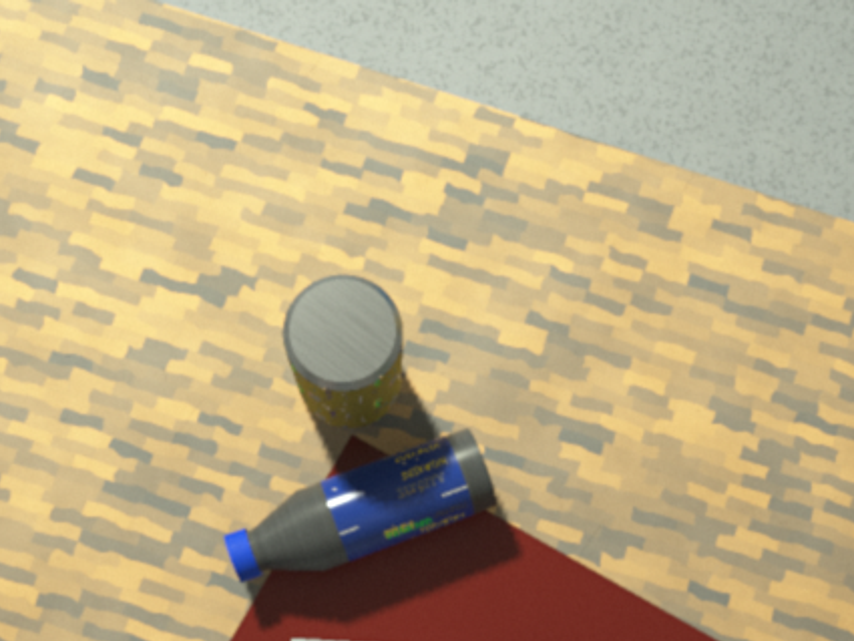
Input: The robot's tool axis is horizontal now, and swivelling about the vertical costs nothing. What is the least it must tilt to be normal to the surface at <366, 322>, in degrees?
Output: 90
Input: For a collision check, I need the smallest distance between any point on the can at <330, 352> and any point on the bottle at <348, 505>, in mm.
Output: 27
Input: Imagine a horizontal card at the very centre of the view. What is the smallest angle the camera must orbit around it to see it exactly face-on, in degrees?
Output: 15
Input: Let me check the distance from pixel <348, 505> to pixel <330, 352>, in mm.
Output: 103
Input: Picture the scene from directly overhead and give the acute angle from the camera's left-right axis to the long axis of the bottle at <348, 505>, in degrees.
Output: 21
